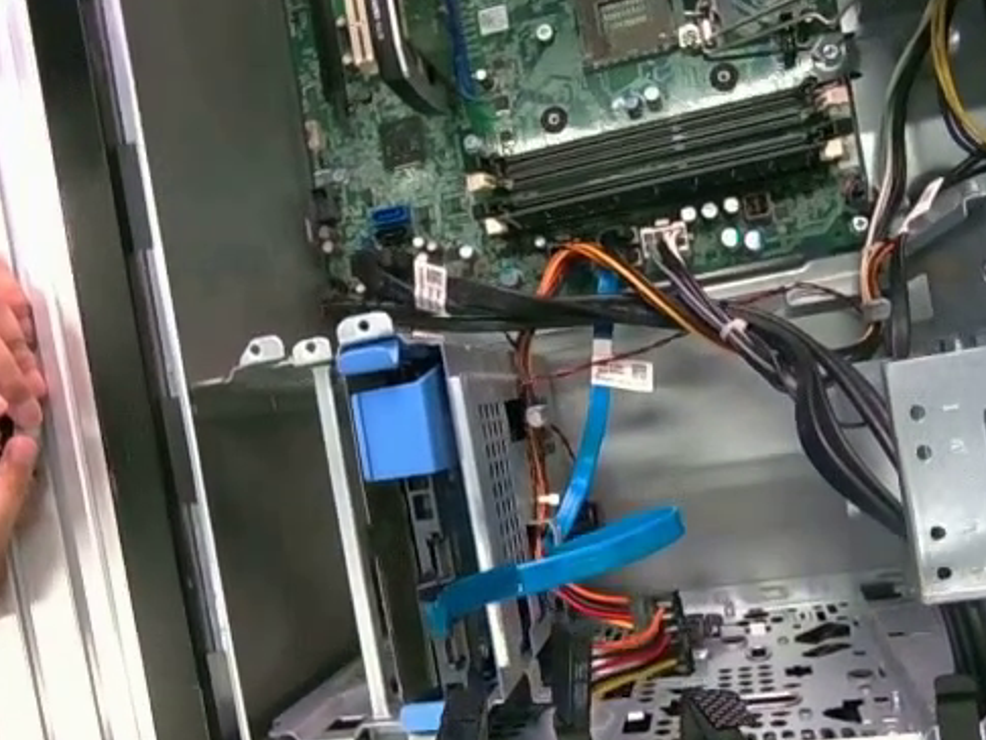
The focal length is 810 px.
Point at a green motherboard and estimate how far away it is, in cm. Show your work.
Pixel: (592, 94)
Edges: (303, 104), (848, 93)
Span in pixels = √((848 - 303)² + (104 - 93)²) = 545 px
Real span ≈ 24.6 cm
Depth = focal length × real span / span in pixels = 810 × 24.6 / 545 = 36.6 cm
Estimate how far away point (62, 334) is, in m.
0.45
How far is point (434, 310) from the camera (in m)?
0.31
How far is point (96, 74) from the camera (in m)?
0.23
